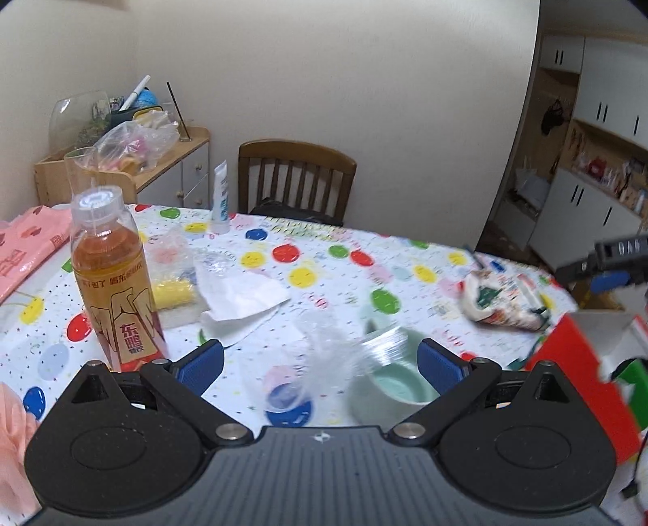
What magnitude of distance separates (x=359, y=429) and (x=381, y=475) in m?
0.014

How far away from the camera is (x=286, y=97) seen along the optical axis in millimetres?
991

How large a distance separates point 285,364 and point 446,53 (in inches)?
48.15

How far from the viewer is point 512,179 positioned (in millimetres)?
2572

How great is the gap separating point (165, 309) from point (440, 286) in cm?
41.6

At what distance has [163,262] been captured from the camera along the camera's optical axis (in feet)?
1.360

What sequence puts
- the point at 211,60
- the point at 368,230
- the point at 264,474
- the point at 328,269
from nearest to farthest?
the point at 264,474, the point at 328,269, the point at 211,60, the point at 368,230

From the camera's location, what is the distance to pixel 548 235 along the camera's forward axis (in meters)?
2.048

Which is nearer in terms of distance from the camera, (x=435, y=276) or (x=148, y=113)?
(x=435, y=276)

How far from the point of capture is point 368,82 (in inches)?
38.08

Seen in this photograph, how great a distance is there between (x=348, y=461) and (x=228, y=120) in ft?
3.946

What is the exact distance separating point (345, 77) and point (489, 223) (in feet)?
8.317

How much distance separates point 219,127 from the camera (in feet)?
3.400

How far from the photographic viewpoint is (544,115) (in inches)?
85.16

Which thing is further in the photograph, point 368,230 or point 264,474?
point 368,230

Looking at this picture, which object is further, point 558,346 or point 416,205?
point 416,205

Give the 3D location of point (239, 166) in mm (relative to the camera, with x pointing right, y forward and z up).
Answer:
(-314, 1088, 398)

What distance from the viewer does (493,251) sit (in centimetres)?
245.1

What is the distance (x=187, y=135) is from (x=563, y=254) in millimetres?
2610

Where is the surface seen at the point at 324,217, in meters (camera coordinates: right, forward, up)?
(0.008, 1.138, 0.197)

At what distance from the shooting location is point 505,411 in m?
0.060

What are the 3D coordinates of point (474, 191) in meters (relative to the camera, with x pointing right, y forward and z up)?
(0.696, 1.228, 0.358)

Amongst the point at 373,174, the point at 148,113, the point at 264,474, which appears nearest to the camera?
the point at 264,474
